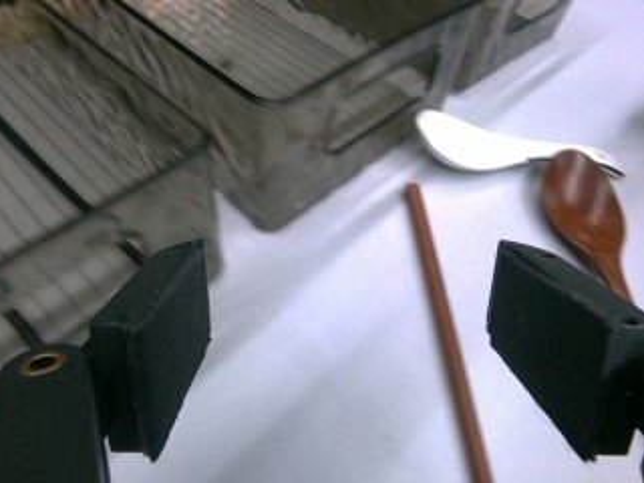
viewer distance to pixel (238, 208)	21.9 cm
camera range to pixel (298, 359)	18.1 cm
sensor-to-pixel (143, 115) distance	17.3 cm
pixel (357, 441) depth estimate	16.4 cm
